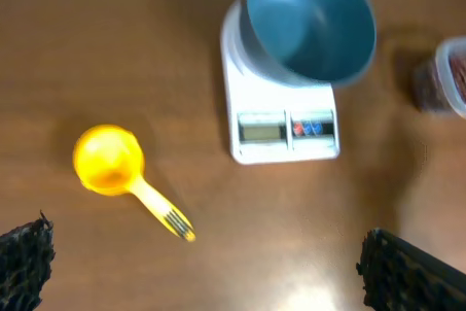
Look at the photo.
Quick one: lateral offset from the jaws to the yellow scoop (cm)? Round it. Count right as positive.
-11

Quick one: lateral offset from the jaws to the scale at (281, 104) (cm)? Round it. Use signs: + is right.
9

Estimate the camera's range to the scale. Give it in cm. Round it.
42

